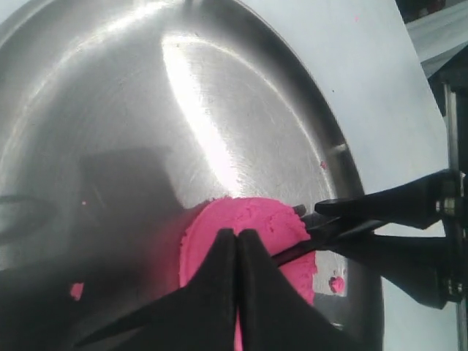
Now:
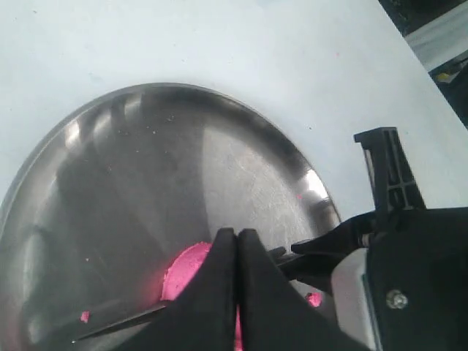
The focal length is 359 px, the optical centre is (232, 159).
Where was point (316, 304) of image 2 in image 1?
[339, 289]
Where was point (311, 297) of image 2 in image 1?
[335, 282]
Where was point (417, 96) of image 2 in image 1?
[413, 83]
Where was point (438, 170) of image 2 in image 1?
[429, 160]
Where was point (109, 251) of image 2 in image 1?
[113, 194]
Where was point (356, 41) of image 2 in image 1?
[368, 10]
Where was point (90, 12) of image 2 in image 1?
out of view
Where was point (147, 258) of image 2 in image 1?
[162, 210]
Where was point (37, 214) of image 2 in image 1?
[8, 118]
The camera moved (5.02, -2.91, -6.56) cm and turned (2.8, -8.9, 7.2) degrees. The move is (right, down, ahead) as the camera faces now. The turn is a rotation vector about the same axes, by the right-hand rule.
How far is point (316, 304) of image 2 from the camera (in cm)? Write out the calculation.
Match in image 1: (339, 289)
Lens distortion: small
With the camera's turn undone = (339, 289) rotated by (-2.8, 8.9, -7.2) degrees = (424, 299)
Parallax in x = 424 - 316 = 108 px
Pixels from centre = 424 - 232 = 192 px
Depth = (focal length * move right - pixels from centre * move ahead) / parallax = (359 * 5.02 - 192 * (-6.56)) / 108 = (1802.18 - (-1259.52)) / 108 = 3061.7 / 108 = 28.3 cm
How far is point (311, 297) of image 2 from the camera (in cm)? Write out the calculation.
Match in image 1: (335, 282)
Lens distortion: small
With the camera's turn undone = (335, 282) rotated by (-2.8, 8.9, -7.2) degrees = (419, 292)
Parallax in x = 419 - 311 = 108 px
Pixels from centre = 419 - 232 = 187 px
Depth = (focal length * move right - pixels from centre * move ahead) / parallax = (359 * 5.02 - 187 * (-6.56)) / 108 = (1802.18 - (-1226.72)) / 108 = 3028.9 / 108 = 28.0 cm
